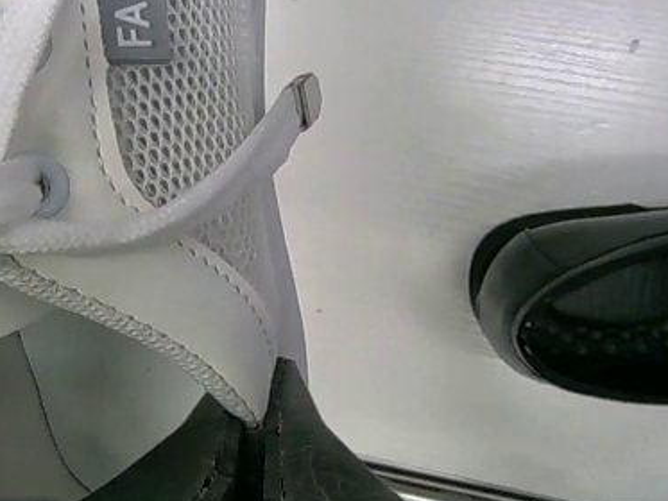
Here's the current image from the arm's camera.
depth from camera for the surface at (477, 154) 36.2 cm
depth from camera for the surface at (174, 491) 7.9 cm
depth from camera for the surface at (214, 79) 11.6 cm
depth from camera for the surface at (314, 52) 36.0 cm
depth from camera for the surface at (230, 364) 11.0 cm
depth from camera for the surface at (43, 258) 9.5 cm
